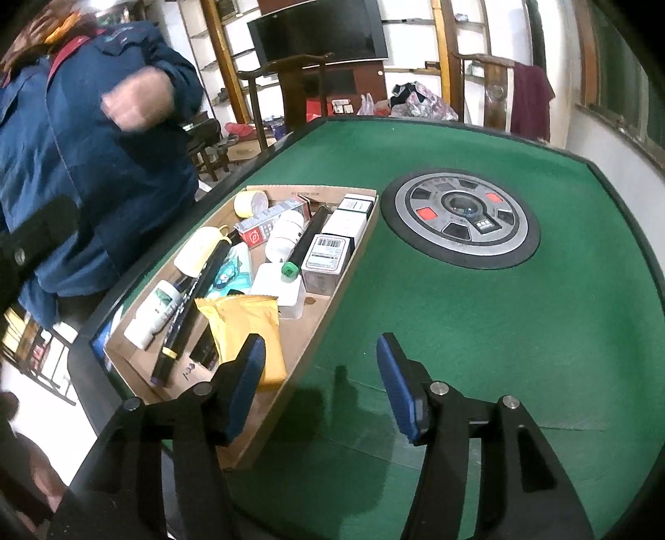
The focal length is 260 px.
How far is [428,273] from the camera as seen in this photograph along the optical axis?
232 mm

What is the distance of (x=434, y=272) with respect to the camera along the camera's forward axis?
231 millimetres

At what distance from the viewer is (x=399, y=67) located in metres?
1.489

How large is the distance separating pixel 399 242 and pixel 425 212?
2.61 inches

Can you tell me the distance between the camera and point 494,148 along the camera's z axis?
404 millimetres

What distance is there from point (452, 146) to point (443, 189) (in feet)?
0.668

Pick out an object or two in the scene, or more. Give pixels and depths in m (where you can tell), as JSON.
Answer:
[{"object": "green table", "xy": [478, 341], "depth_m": 0.175}, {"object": "round disc", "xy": [459, 216], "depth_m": 0.278}, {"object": "yellow packet", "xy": [245, 328]}, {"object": "cardboard tray", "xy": [333, 301], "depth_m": 0.209}]

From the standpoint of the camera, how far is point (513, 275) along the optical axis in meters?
0.206

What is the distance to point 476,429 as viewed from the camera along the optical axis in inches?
2.37

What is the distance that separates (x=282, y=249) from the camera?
0.244 meters

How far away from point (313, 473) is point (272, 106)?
9.234ft

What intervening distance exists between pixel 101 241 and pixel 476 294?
0.473 meters

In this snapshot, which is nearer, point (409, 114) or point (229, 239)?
point (229, 239)

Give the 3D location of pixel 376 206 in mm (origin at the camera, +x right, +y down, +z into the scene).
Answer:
(61, -74, 264)

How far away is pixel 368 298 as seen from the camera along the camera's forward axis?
0.746 feet

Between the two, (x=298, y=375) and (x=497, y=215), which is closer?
(x=298, y=375)

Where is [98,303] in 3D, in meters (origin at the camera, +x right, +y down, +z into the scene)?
(-0.361, 0.047, 0.307)

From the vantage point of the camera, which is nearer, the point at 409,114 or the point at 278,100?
the point at 409,114
